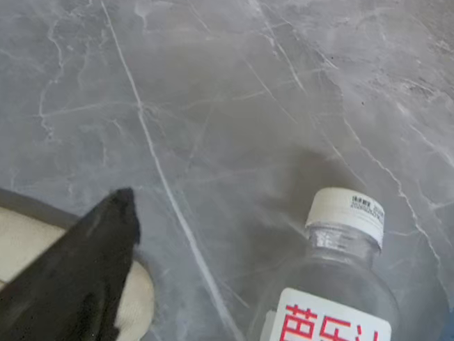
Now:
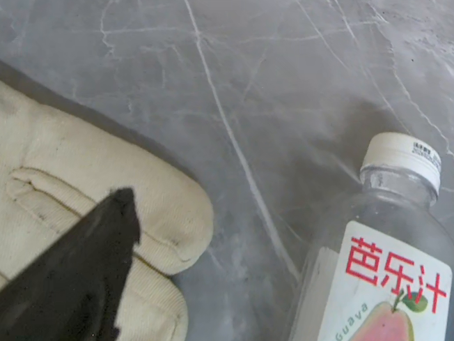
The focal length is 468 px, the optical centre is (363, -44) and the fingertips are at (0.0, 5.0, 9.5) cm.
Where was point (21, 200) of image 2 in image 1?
out of view
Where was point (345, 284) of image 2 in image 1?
out of view
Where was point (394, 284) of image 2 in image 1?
out of view
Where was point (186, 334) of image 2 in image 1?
out of view
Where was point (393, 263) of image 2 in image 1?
[328, 328]
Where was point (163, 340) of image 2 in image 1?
out of view
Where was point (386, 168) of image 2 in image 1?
[327, 226]
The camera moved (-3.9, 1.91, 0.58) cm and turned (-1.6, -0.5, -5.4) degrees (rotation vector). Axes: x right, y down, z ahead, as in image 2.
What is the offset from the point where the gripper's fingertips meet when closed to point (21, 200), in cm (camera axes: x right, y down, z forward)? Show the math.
In image 1: out of view, so can't triangulate
Depth by eye ≈ 18.9 cm
Right of the camera ≈ -13.8 cm
Down from the camera ≈ 9.2 cm
From the fingertips = (right, down, depth) - fingertips = (-13.8, 9.2, 18.9) - (0.0, 5.0, 9.5) = (-13.8, 4.2, 9.4) cm
Between the fingers? no
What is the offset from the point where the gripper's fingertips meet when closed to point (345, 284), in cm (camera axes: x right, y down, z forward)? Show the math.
In image 1: out of view, so can't triangulate
Depth by eye ≈ 18.7 cm
Right of the camera ≈ -0.7 cm
Down from the camera ≈ 12.3 cm
From the fingertips = (right, down, depth) - fingertips = (-0.7, 12.3, 18.7) - (0.0, 5.0, 9.5) = (-0.7, 7.3, 9.2) cm
Between the fingers? no
